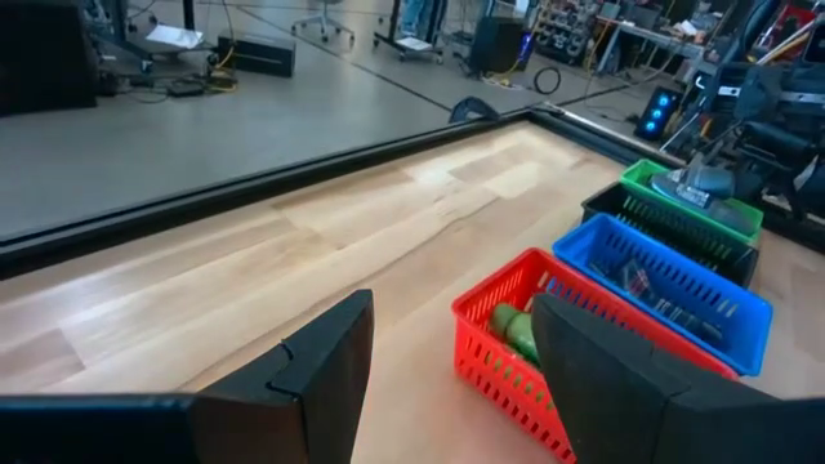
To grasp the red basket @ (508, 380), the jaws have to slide right.
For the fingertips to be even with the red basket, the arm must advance 11 cm.
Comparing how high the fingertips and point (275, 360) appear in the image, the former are higher.
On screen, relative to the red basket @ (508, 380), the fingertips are higher.
